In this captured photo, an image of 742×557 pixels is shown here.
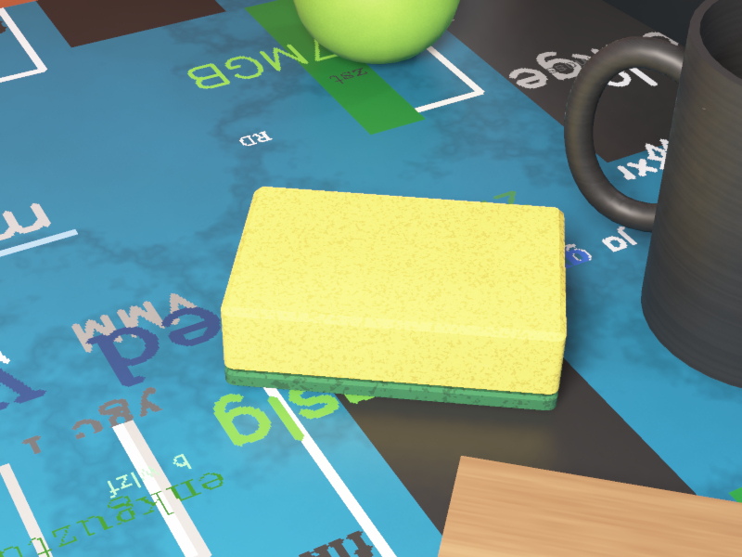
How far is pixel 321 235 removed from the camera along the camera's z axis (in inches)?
17.58

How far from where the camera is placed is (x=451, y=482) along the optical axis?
1.330 ft

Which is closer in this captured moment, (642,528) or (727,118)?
(642,528)

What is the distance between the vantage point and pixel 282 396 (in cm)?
43.3

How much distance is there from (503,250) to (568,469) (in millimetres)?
75

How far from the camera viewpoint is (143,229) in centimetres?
50.0

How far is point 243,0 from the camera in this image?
640 mm

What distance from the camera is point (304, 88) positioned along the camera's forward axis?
1.901 ft

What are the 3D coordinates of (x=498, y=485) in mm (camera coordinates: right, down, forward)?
(34, 55, 363)

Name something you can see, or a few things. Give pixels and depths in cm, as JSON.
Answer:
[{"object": "mug", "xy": [691, 189], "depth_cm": 41.7}]

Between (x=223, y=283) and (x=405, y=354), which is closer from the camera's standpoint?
(x=405, y=354)

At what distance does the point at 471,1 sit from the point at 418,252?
239mm

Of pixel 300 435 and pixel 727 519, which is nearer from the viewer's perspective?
pixel 727 519

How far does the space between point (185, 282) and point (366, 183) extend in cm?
8.8

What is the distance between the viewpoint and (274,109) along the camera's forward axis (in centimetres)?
56.6

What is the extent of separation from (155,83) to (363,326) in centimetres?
21.2

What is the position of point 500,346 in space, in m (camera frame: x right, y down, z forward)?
(0.039, 0.021, 0.414)

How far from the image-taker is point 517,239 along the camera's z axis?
447 mm
